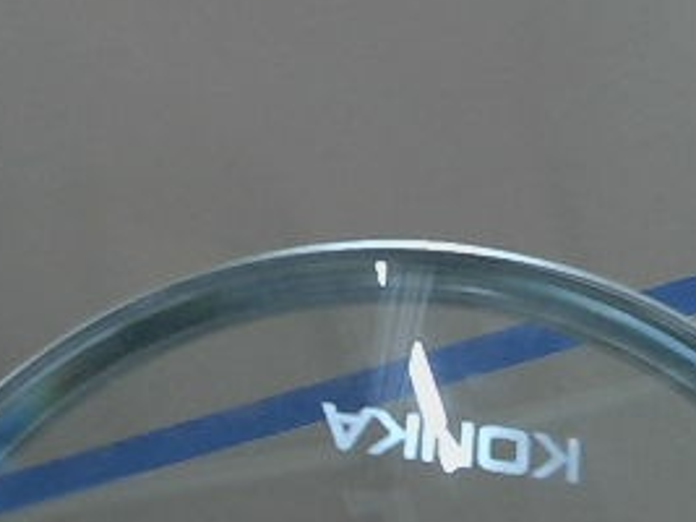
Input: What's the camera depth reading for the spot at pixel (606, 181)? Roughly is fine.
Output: 341 millimeters.
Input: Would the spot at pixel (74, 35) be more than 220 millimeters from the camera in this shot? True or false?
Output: True.
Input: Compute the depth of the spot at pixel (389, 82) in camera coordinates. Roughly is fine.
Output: 349 millimeters.
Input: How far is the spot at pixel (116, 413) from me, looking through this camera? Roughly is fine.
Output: 337 millimeters.
